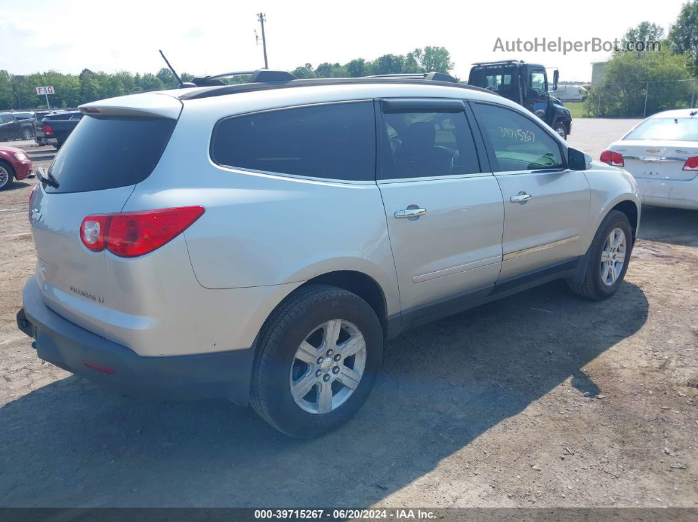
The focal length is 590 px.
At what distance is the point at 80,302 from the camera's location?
2904 mm

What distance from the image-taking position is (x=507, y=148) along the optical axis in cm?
431

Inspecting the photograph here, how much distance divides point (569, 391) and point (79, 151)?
10.7 feet

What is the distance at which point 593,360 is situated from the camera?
4.17m

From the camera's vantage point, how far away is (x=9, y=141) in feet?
93.6

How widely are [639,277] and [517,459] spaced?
3.63 meters

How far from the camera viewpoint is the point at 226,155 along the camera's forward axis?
2.89 m

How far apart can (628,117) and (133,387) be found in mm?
39468

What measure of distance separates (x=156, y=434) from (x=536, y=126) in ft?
11.7

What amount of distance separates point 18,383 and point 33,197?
1.33 metres

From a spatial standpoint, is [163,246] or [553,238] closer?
[163,246]

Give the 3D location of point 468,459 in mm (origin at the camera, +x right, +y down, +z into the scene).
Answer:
(628, 1044, 3084)

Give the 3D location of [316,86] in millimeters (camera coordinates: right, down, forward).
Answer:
(-191, -1025, 3436)

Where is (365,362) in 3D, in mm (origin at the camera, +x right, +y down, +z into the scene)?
(97, 588, 3404)

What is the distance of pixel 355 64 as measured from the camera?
182 feet

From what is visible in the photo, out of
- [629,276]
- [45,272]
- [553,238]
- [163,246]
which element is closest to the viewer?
[163,246]

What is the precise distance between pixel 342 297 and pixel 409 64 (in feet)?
232

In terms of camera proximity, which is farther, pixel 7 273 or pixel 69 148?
pixel 7 273

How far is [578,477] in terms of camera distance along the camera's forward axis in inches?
115

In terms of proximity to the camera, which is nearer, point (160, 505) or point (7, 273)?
point (160, 505)

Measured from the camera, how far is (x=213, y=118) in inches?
114

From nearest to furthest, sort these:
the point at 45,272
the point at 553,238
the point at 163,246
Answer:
1. the point at 163,246
2. the point at 45,272
3. the point at 553,238

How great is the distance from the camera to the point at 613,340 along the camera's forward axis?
4.48 meters
